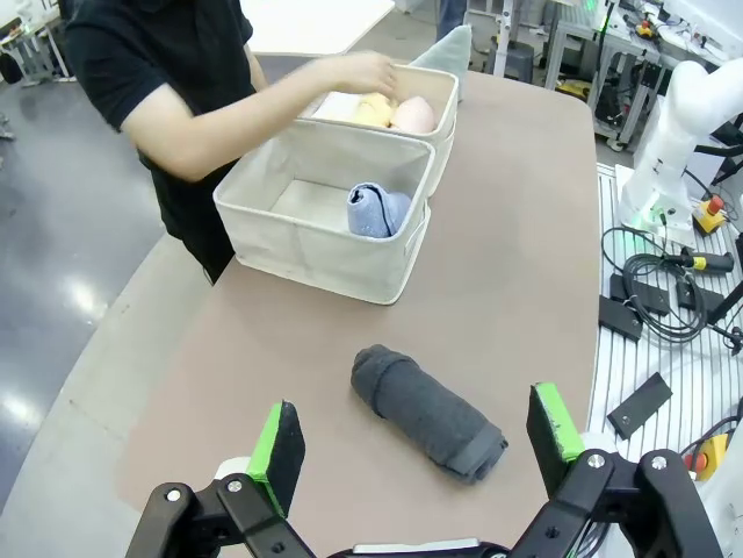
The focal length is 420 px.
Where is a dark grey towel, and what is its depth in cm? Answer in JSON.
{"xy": [455, 435], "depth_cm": 43.7}
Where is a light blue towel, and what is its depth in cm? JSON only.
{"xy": [377, 212], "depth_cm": 55.6}
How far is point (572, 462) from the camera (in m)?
0.091
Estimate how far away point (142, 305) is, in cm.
165.7
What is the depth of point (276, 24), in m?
1.304
